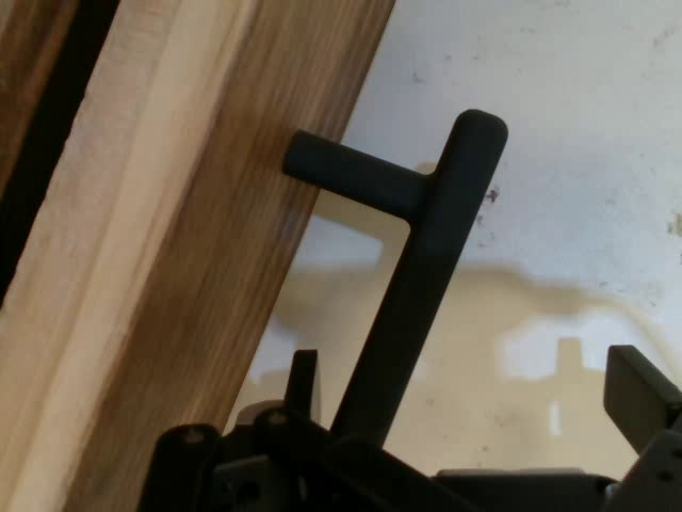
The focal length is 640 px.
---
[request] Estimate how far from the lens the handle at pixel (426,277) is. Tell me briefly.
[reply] Close to 17.1 centimeters.
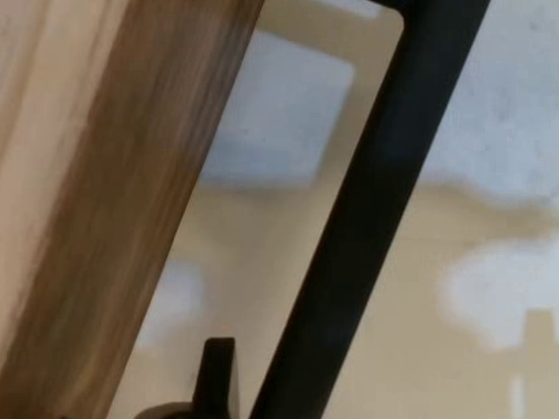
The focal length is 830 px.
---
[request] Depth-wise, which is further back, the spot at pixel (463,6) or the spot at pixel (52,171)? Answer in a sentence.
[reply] I think the spot at pixel (463,6).
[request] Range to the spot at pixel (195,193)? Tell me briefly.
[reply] Depth: 25.5 centimeters.
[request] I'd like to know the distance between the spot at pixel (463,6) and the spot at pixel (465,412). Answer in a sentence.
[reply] That's roughly 13.1 centimeters.
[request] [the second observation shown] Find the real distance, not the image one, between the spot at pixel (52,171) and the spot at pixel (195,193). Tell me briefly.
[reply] approx 14.3 centimeters
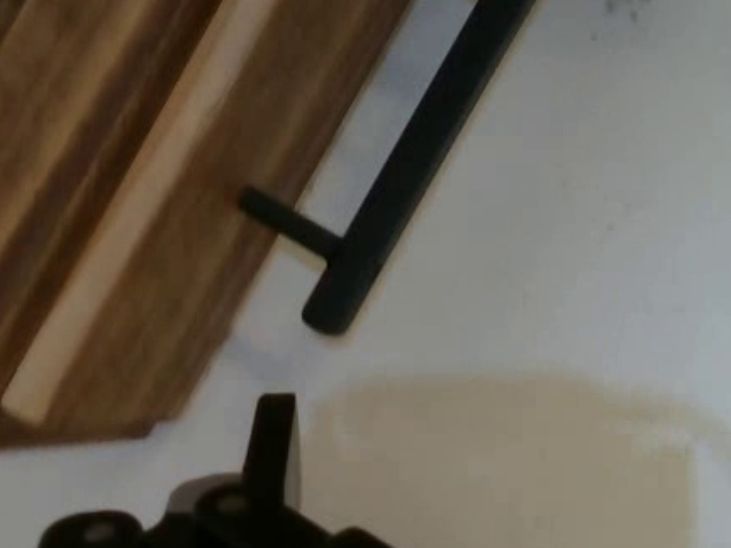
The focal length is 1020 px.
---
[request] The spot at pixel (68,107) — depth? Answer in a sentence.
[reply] The spot at pixel (68,107) sits about 30.7 centimeters away.
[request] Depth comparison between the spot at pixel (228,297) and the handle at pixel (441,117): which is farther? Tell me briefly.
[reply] The spot at pixel (228,297), I'd say.
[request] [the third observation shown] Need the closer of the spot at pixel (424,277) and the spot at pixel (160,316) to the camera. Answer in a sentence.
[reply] The closer one is the spot at pixel (160,316).
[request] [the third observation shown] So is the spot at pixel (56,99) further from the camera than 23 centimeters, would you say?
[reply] yes
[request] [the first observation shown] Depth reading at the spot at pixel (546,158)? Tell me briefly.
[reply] Depth: 23.9 centimeters.
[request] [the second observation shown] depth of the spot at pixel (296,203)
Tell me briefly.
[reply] 25.1 centimeters.
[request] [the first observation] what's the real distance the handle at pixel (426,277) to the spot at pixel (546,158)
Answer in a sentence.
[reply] They're about 9.6 centimeters apart.
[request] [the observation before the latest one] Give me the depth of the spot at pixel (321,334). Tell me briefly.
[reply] Roughly 17.0 centimeters from the viewpoint.
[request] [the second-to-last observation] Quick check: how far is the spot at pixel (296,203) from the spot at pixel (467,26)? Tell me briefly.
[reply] Best guess: 10.1 centimeters.
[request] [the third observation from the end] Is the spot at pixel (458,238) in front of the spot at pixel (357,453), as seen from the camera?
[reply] no
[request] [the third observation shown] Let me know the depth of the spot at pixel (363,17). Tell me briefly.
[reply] Depth: 38.7 centimeters.
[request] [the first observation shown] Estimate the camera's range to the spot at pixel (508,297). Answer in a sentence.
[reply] It's about 23.7 centimeters away.
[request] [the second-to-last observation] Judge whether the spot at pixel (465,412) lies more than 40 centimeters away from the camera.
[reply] no
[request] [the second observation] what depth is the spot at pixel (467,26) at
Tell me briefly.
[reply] Around 16.1 centimeters.
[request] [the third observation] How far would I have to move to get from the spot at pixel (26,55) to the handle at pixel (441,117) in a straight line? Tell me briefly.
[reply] Somewhere around 13.6 centimeters.
